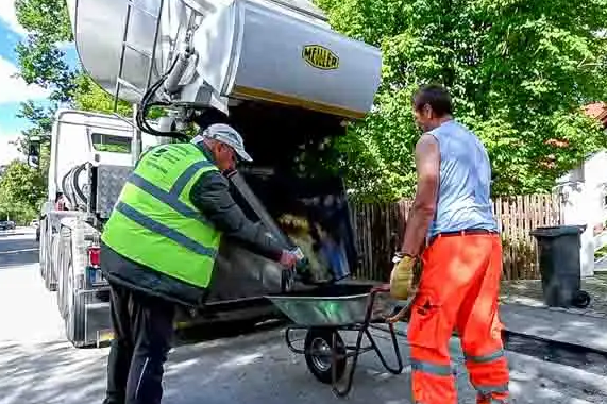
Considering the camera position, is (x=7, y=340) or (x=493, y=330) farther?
(x=7, y=340)

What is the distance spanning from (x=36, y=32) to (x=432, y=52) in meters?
19.6

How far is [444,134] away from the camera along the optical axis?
2.79 m

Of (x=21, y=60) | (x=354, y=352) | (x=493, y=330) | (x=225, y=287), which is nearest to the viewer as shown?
(x=493, y=330)

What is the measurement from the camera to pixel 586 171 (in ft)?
27.5

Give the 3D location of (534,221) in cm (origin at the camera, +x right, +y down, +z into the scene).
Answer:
(381, 33, 842)

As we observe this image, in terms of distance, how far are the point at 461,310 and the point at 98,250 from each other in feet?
11.2

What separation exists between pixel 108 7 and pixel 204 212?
309 centimetres

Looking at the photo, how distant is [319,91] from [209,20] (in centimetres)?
99

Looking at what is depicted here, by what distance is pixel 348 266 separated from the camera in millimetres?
4849

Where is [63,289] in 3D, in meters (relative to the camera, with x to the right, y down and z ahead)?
(-2.65, 0.98, 5.98)

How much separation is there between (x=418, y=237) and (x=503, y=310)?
13.5 feet

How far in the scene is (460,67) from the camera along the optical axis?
7.71 metres

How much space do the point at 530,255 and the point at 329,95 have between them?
5.74 metres

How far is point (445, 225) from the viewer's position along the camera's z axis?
8.92 ft

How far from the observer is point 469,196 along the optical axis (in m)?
2.77

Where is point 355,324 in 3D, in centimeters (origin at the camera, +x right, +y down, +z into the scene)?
(33, 78, 329)

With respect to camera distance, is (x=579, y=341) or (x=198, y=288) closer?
(x=198, y=288)

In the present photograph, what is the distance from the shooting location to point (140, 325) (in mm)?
2945

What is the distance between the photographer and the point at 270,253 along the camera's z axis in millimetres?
3047

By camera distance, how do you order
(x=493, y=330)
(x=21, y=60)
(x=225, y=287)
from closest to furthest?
1. (x=493, y=330)
2. (x=225, y=287)
3. (x=21, y=60)

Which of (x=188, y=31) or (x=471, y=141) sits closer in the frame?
(x=471, y=141)

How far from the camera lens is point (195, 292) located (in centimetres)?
293
